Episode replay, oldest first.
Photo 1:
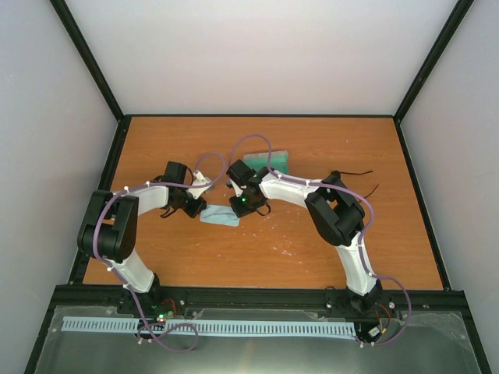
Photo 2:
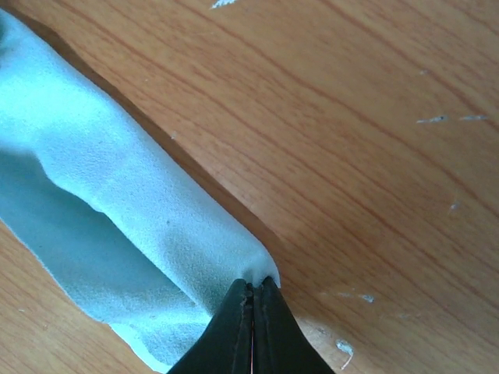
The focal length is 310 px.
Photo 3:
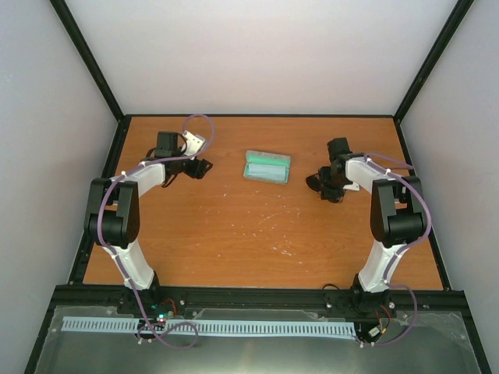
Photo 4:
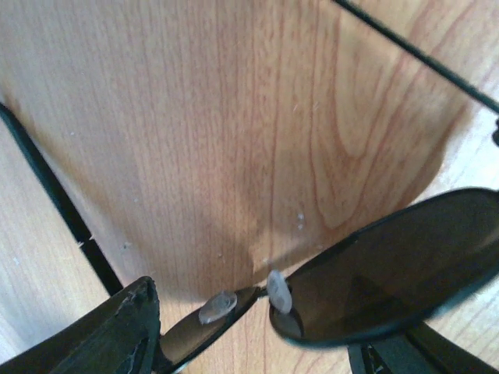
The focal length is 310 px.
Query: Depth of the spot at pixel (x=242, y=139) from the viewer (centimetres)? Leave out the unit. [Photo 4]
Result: 9.2
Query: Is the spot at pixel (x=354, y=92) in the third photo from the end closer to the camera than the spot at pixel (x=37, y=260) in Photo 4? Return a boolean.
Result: True
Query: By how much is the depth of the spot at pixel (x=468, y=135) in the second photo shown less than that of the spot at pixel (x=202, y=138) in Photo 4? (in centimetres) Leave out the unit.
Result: 2.0
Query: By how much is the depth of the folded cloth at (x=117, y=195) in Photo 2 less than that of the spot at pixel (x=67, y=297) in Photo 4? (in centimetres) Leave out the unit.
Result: 7.4
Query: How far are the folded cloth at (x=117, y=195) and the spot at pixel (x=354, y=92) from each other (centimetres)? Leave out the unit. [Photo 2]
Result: 8.1
